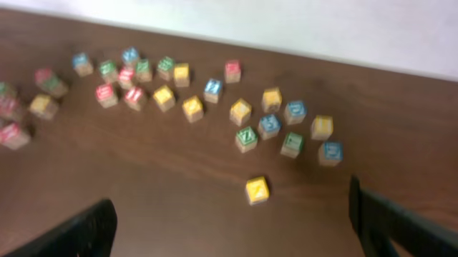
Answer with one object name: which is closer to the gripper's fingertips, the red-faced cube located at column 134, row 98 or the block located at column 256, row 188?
The block
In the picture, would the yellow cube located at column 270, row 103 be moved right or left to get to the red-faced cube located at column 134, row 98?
Left
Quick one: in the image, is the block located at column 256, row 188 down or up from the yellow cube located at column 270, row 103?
Down
